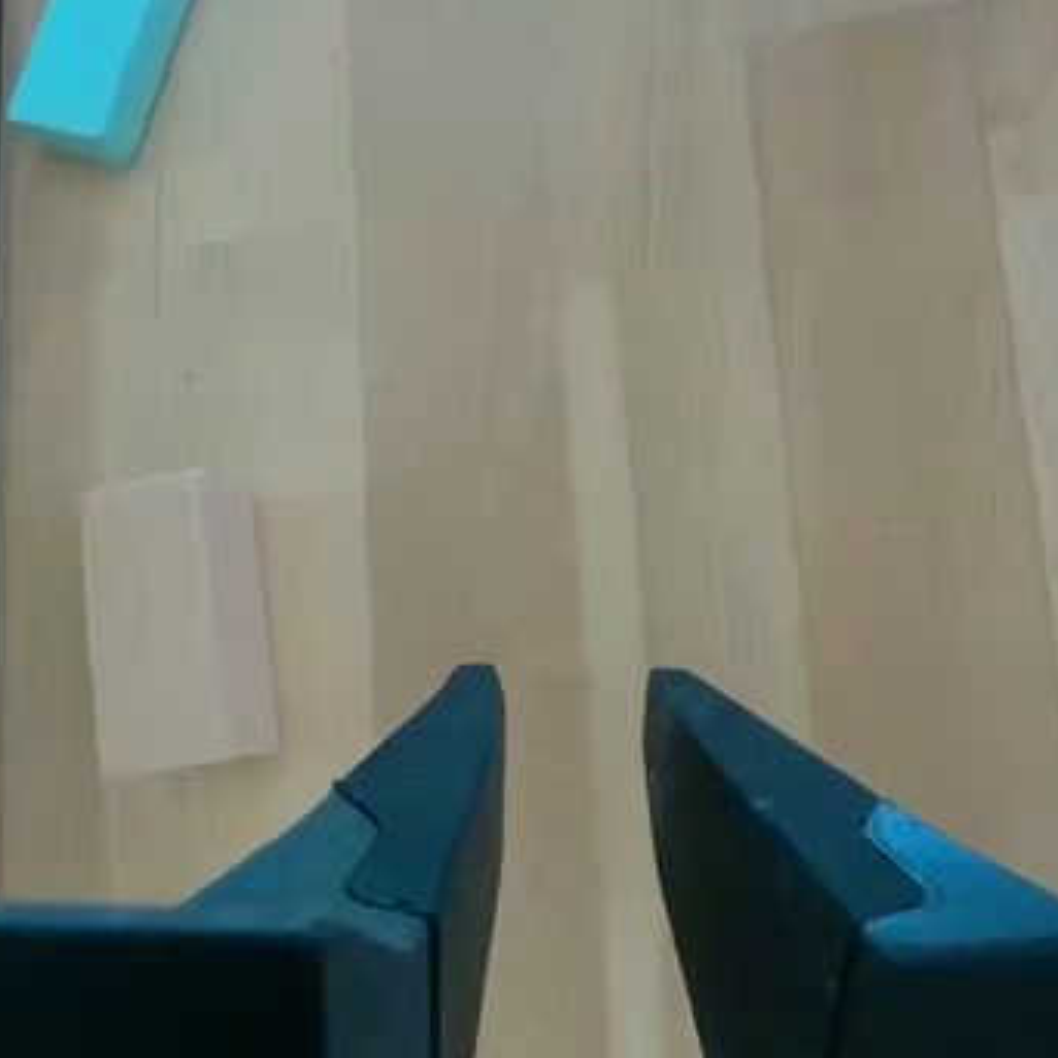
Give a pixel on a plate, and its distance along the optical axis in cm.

Not in this picture.

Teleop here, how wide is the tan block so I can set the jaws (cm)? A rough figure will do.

4 centimetres.

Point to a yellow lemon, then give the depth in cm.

Not in frame.

